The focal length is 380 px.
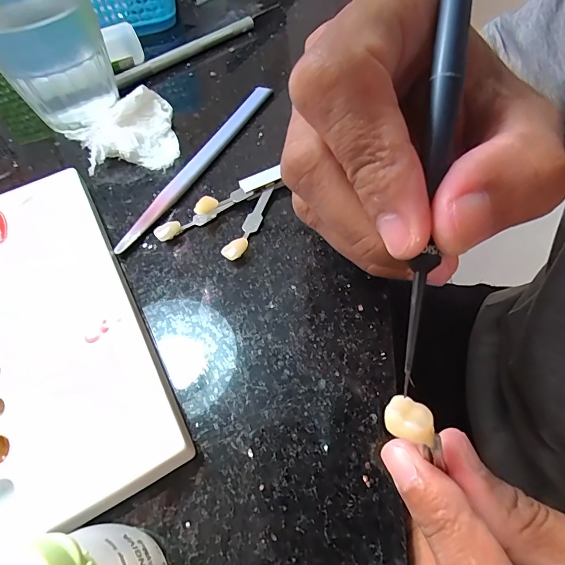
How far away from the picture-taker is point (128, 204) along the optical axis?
19.0 cm

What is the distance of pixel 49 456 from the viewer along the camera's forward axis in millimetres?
113

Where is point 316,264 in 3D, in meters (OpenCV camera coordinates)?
(0.014, -0.007, 0.157)

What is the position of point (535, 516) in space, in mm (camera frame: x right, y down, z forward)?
(66, 61, 99)

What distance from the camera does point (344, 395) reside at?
124mm

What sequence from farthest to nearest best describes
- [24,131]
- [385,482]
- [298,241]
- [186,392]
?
[24,131]
[298,241]
[186,392]
[385,482]

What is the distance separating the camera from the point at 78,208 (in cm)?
17.8

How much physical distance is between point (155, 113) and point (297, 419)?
0.18m

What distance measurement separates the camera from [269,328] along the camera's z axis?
142 millimetres

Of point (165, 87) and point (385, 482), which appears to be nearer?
point (385, 482)

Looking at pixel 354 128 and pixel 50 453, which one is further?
pixel 50 453

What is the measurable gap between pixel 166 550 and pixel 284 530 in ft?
0.11

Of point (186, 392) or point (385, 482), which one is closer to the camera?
point (385, 482)

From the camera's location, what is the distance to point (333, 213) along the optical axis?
102 mm

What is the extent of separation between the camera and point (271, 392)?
127 millimetres

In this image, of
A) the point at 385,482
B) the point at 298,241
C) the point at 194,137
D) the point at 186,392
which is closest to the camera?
the point at 385,482

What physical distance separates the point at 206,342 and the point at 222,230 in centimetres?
5.5

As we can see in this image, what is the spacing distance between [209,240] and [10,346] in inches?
3.25

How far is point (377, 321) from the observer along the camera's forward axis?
0.455ft

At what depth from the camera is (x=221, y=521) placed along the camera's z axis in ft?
0.35

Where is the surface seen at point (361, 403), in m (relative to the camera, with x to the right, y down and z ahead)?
(0.025, 0.039, 0.122)

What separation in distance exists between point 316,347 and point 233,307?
3.6 cm

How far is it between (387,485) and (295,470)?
0.087ft
